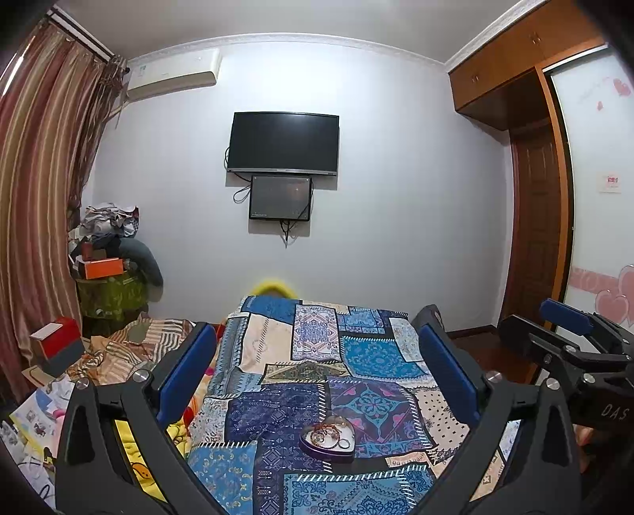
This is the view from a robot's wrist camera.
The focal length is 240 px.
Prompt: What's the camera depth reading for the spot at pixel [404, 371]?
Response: Roughly 0.69 m

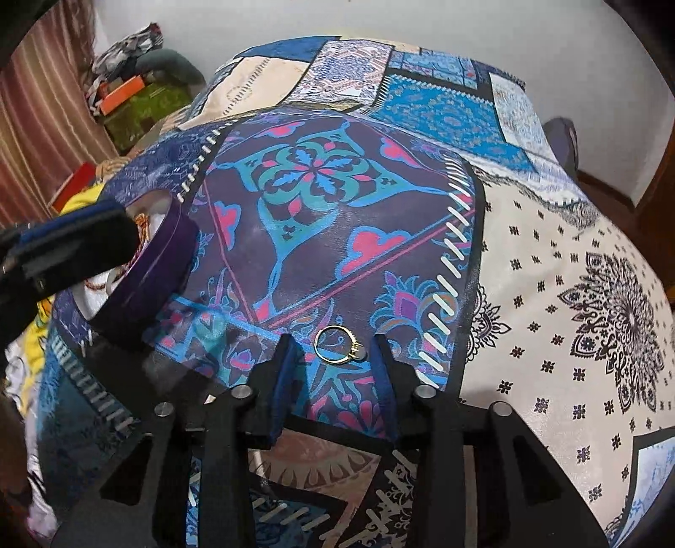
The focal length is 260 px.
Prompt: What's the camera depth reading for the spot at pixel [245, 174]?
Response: Roughly 0.16 m

